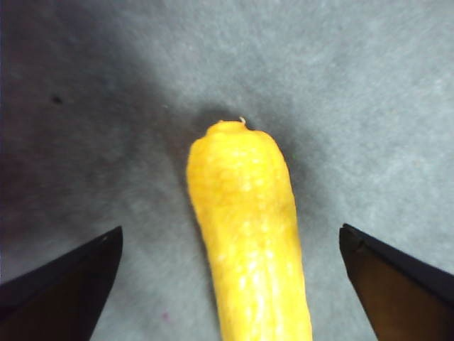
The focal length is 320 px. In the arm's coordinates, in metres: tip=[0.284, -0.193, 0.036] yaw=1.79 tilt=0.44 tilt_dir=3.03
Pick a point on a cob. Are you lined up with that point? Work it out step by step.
Cob: at (247, 234)
Where the gripper would land: (232, 236)
Error right in the image ≈ 0.005 m
Error up in the image ≈ 0.002 m
Image right, in the arm's axes = (cos(yaw), sin(yaw)) = (cos(1.79), sin(1.79)) = (-0.217, 0.976)
Image up, in the arm's axes = (-sin(yaw), cos(yaw)) = (-0.976, -0.217)
Move = error right · image right + error up · image up = 0.005 · (-0.217, 0.976) + 0.002 · (-0.976, -0.217) = (-0.003, 0.004) m
New position = tip + move = (0.284, -0.193) + (-0.003, 0.004) = (0.281, -0.189) m
Length of the move = √((-0.003)² + 0.004²) = 0.005 m
Lined up (within 0.02 m)? 0.005 < 0.02, so yes
